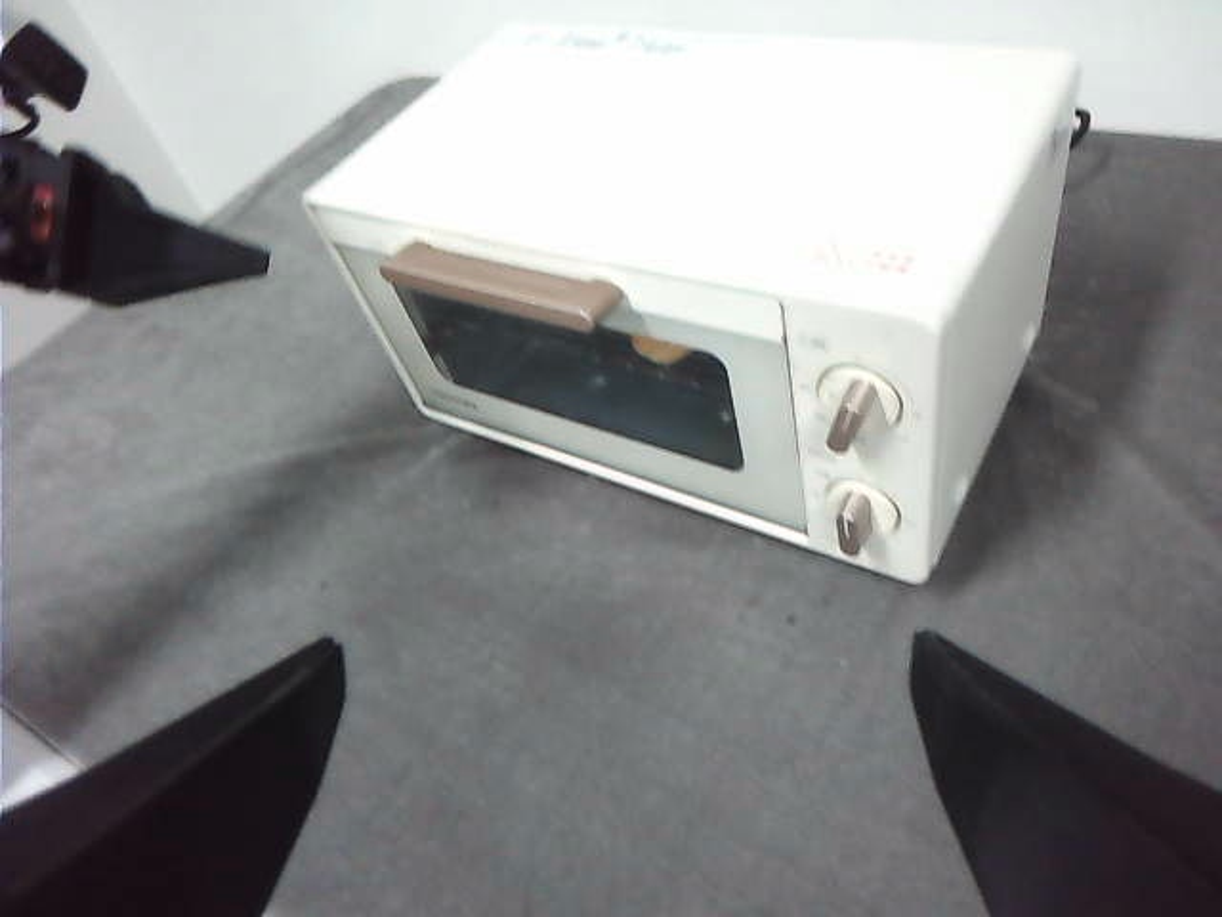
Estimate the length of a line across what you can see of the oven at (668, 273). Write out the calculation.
Real size ≈ 27.4 cm
Edges: (599, 476), (749, 39)
Apparent size = √((749 − 599)² + (476 − 39)²) = 462 px
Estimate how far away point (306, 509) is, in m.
0.619
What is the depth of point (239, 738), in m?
0.095
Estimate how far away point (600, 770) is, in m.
0.444
